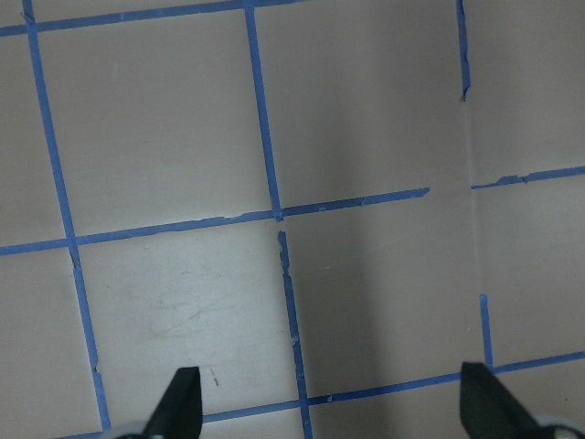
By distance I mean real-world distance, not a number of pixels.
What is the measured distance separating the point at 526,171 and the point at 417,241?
0.157m

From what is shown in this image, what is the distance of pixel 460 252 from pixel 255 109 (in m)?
0.298

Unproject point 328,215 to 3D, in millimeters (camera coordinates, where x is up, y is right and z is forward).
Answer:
(4, 34, 504)

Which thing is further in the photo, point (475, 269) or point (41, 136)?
point (475, 269)

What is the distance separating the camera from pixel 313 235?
1.657 feet

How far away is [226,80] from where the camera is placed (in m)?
0.480

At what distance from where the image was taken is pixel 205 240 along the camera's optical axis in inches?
19.56

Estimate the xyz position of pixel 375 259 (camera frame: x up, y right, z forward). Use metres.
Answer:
(-0.048, 0.090, 0.513)

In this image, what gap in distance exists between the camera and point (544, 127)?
51.1 cm

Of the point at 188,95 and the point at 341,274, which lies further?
the point at 341,274

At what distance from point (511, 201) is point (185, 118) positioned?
39.8 cm

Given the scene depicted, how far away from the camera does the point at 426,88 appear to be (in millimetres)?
496

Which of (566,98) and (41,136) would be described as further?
(566,98)

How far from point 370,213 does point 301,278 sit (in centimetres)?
11.3

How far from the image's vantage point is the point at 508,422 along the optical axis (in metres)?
0.111

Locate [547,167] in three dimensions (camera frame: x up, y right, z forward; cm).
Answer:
(6.2, 30.0, 51.7)

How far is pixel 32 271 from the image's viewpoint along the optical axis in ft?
1.598

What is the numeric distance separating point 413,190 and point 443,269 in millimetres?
104

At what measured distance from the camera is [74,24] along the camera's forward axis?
18.21 inches

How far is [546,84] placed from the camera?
0.505 m

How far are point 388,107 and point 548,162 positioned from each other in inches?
8.24
